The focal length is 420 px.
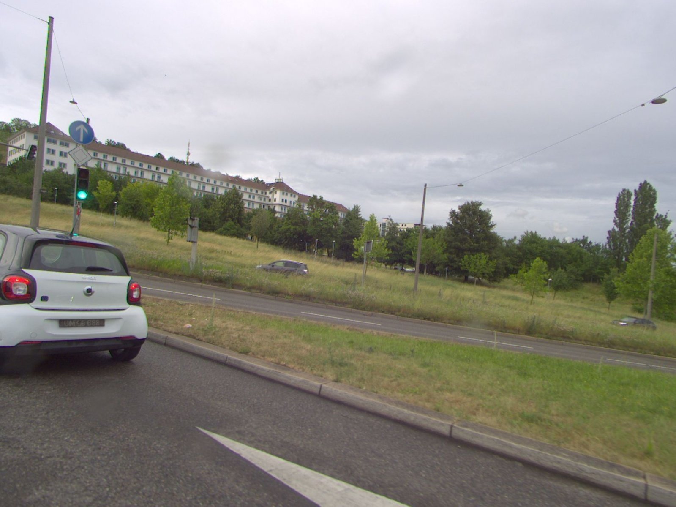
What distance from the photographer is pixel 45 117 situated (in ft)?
76.4

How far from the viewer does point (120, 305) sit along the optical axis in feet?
16.1

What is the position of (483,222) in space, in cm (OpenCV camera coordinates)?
(2607, -541, 7458)

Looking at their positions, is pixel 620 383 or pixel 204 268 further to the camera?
pixel 204 268

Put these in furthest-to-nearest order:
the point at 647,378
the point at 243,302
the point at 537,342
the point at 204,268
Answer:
the point at 204,268 > the point at 537,342 > the point at 243,302 > the point at 647,378

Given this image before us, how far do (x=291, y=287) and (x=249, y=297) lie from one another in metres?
2.82

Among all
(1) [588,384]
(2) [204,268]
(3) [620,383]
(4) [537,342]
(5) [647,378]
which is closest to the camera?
(1) [588,384]

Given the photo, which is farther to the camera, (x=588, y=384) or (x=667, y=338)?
(x=667, y=338)

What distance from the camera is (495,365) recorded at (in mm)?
8312

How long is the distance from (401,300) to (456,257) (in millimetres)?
55296

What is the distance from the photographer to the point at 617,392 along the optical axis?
22.4 feet

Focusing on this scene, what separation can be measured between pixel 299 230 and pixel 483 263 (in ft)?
110

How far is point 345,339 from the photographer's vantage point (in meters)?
9.33

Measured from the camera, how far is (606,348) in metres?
19.9

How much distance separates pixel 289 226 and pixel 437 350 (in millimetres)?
71730

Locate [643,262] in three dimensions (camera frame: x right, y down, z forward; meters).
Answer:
(35.99, 1.02, 48.86)

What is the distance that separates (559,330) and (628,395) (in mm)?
14881

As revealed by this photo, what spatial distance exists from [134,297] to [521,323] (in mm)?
19178

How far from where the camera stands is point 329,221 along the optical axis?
7793 centimetres

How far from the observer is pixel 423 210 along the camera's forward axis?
41.5 meters

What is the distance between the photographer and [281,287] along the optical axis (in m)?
20.1

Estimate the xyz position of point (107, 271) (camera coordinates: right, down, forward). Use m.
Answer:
(-2.65, 0.21, 4.83)

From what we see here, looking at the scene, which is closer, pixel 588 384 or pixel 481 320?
pixel 588 384
